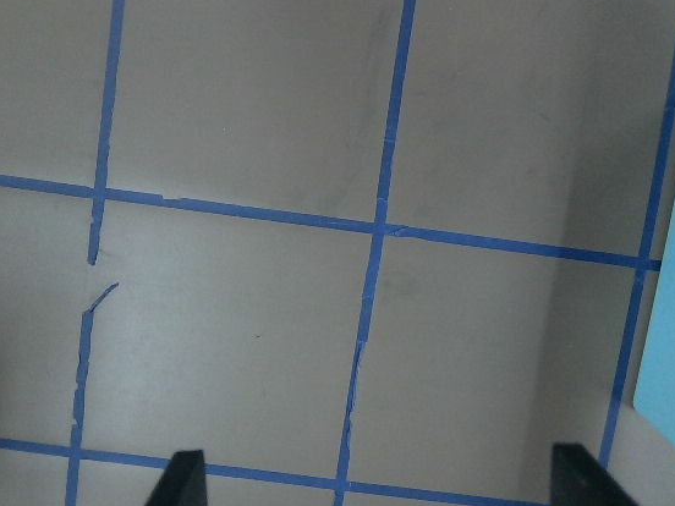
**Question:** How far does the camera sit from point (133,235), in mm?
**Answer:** 500 millimeters

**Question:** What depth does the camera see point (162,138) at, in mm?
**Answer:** 491 millimeters

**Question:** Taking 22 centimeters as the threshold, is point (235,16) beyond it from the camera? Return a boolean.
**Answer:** true

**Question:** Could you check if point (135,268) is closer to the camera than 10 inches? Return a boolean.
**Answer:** false

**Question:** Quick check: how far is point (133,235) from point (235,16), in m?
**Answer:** 0.208 meters

